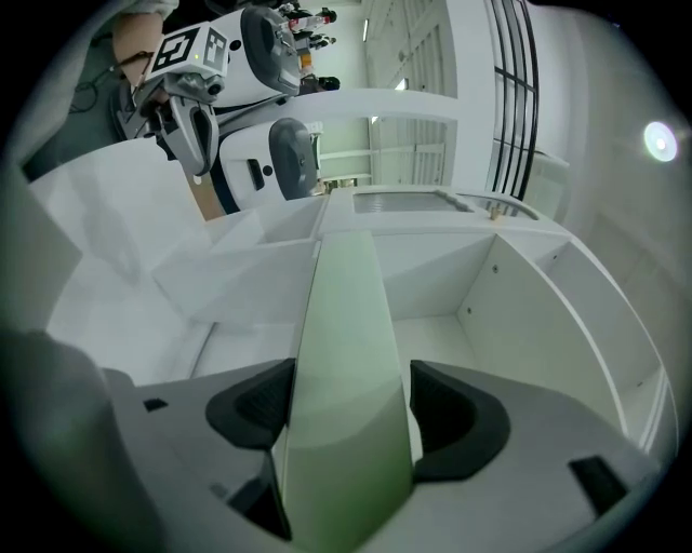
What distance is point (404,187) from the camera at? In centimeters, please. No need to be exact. 42 cm from the camera.
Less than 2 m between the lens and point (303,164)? Yes.
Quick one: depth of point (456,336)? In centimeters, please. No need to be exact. Depth: 33 cm.
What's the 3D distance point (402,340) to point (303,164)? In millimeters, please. Estimated: 886 mm.
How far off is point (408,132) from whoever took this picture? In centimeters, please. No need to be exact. About 202 cm from the camera.
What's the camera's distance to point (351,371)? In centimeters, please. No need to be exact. It's roughly 8 cm from the lens.
